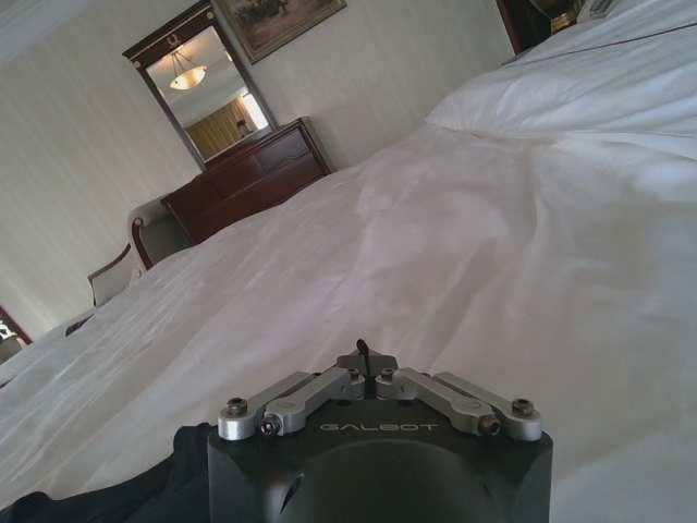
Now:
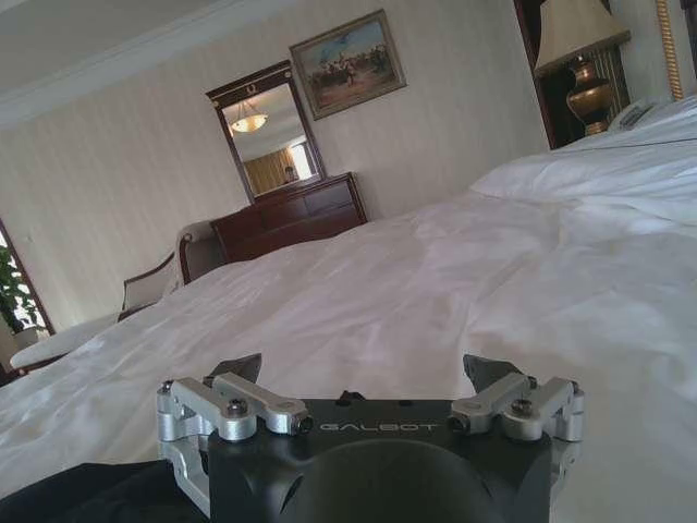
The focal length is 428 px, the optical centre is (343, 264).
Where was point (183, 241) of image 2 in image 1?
[135, 226]
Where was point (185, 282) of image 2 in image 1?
[146, 271]
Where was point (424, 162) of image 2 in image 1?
[380, 92]
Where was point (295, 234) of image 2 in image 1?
[255, 197]
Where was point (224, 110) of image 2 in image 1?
[150, 69]
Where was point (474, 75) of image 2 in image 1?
out of view
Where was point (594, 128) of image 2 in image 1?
[560, 21]
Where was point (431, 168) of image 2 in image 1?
[389, 97]
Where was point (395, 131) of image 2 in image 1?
[343, 61]
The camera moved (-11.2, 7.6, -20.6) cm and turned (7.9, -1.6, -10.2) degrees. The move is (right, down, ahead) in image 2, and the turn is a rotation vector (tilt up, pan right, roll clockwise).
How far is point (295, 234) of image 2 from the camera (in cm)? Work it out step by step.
Same point in image 1: (255, 197)
Lens distortion: small
With the camera's turn undone = (255, 197) rotated by (-7.9, 1.6, 10.2) degrees = (276, 243)
Shift in x = 276 − 295 = -19 px
Pixels from centre = 276 − 343 = -67 px
Depth = (focal length × move right − pixels from centre × move ahead) ÷ shift = (428 × (-11.2) − (-67) × (-20.6)) ÷ (-19) = (-4793.6 − 1380.2) ÷ (-19) = -6173.8 ÷ (-19) = 324.9 cm
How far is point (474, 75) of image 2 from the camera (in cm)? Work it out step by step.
Same point in image 1: out of view, so can't triangulate
Depth ≈ 337.2 cm
